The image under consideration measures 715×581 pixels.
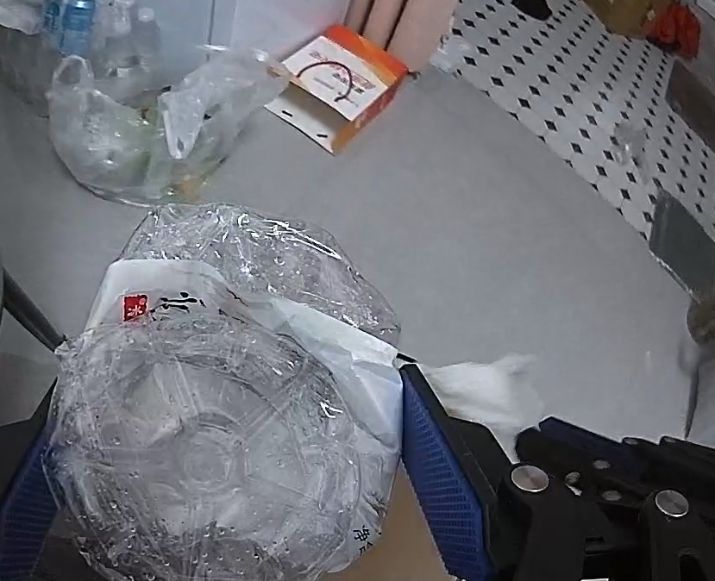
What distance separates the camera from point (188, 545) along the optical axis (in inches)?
3.23

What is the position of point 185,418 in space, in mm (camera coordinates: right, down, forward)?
(-28, 22, 84)

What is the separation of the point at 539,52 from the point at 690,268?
0.85 meters

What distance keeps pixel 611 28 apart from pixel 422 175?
1.54 metres

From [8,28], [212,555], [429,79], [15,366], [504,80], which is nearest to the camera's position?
[212,555]

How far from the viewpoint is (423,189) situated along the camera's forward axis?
1.13 m

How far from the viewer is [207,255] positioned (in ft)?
0.36

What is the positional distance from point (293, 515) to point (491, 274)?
3.420 ft

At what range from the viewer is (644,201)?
1402 millimetres

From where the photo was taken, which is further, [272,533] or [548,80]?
[548,80]

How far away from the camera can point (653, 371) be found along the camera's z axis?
44.39 inches

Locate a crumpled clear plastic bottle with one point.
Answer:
[221,429]

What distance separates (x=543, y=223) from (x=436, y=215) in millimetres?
297

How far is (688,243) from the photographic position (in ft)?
4.58

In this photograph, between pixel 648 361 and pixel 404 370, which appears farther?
pixel 648 361

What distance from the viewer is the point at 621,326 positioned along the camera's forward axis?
115.0 centimetres

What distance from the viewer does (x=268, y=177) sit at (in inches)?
39.91

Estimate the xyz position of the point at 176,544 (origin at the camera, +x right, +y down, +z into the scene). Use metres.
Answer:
(-0.029, 0.046, 0.082)
